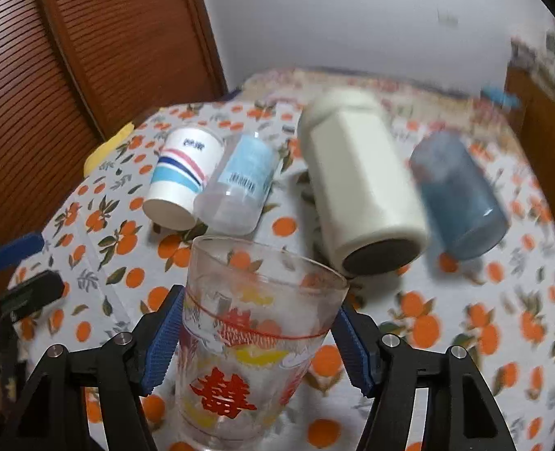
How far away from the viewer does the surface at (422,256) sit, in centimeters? around 18.1 cm
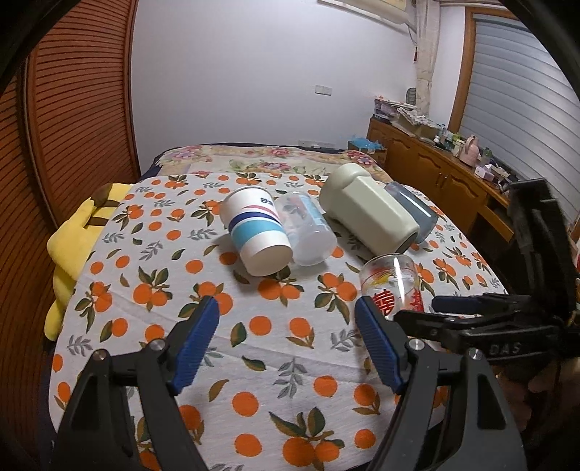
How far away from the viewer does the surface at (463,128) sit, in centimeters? around 135.0 cm
